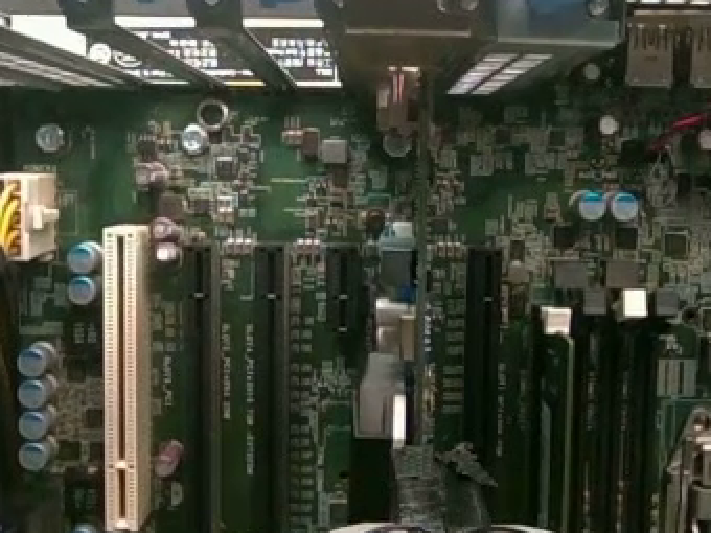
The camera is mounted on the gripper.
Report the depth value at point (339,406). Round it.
25 centimetres

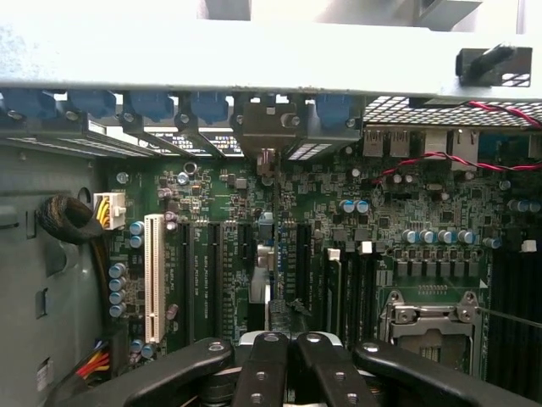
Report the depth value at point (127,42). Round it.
8 centimetres

